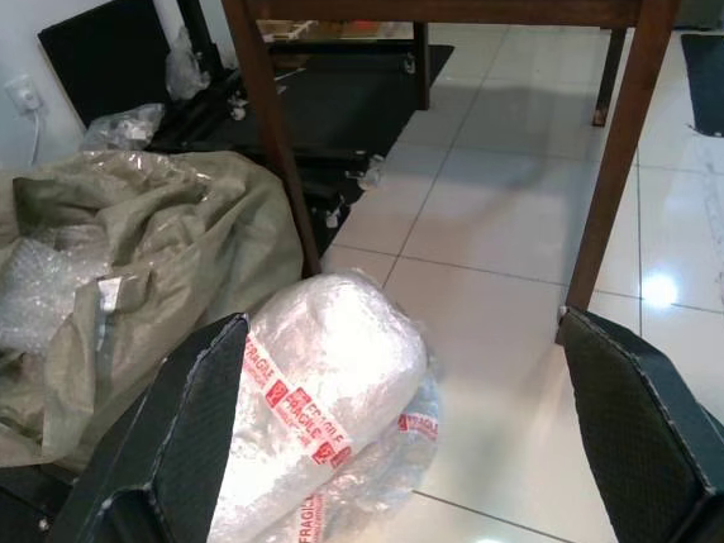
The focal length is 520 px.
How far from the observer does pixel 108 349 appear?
2.195 ft

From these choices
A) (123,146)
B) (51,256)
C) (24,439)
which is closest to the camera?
(24,439)

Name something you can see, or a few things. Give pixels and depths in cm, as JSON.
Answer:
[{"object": "crumpled olive sack", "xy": [115, 263], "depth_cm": 75.9}]

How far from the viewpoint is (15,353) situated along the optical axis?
2.334ft

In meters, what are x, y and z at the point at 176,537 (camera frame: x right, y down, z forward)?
(-0.027, 0.038, 0.076)

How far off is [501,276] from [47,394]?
887 millimetres

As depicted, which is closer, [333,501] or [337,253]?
[333,501]

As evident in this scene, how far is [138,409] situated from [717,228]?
56.53 inches

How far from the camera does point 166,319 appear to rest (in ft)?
2.226

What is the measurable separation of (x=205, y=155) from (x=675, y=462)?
98.4 centimetres

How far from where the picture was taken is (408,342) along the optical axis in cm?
74.6

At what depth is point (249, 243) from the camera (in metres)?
0.830

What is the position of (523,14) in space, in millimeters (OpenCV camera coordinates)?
(211, -336, 678)

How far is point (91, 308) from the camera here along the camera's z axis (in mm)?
660

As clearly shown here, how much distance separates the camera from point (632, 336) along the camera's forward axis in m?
0.096

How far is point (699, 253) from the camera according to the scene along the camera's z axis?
1.168 metres

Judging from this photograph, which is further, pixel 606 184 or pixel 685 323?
pixel 685 323
